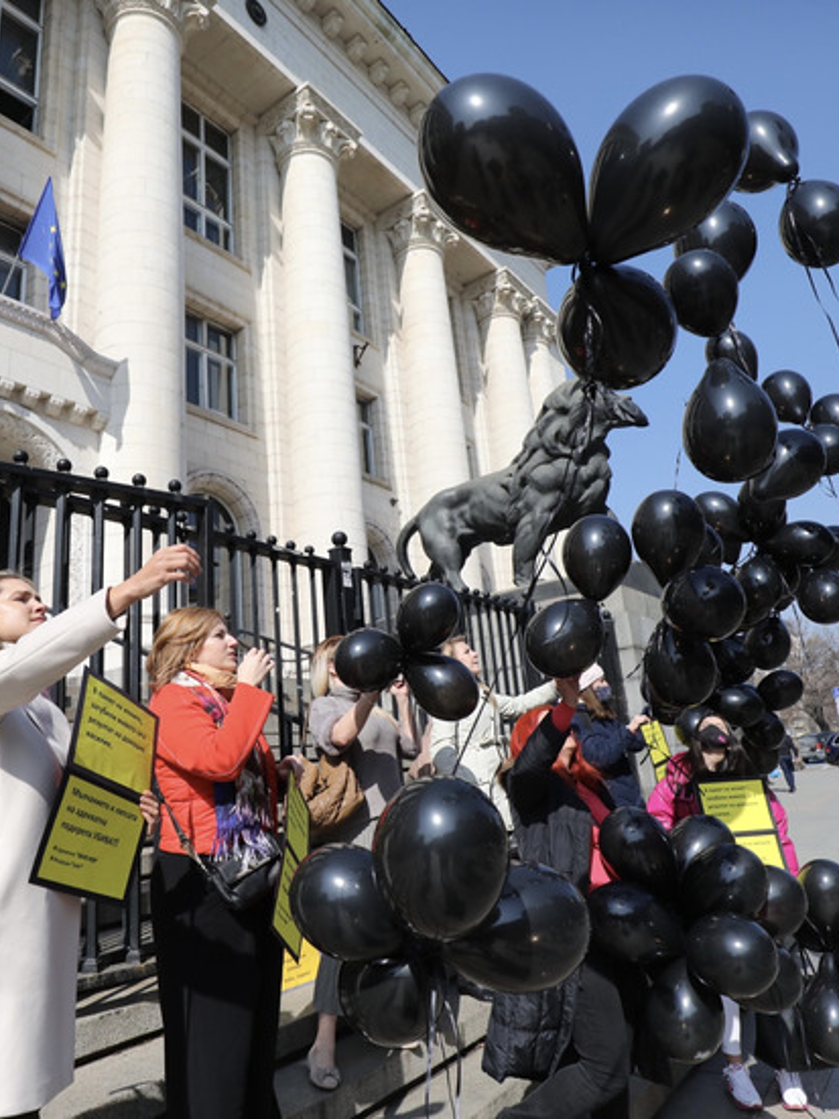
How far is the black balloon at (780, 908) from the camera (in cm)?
278.1
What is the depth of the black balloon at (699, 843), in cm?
277.5
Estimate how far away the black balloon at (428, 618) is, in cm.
241.0
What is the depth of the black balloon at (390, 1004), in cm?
215.2
